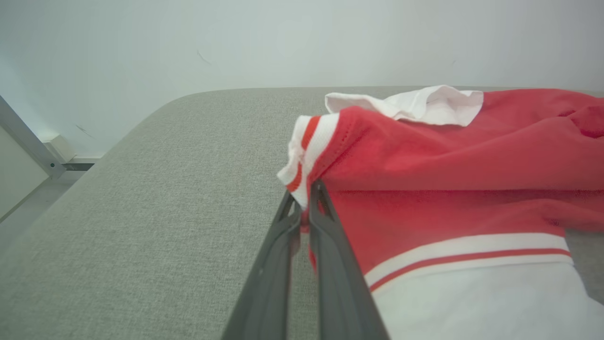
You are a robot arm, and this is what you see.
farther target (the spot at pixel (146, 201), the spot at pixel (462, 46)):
spot at pixel (462, 46)
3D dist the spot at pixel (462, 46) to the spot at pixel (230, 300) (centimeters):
65
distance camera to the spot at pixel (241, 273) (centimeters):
16
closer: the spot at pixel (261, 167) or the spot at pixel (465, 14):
spot at pixel (261, 167)
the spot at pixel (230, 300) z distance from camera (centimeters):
15
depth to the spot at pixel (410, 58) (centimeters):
52
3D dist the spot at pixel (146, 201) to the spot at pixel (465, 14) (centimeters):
65
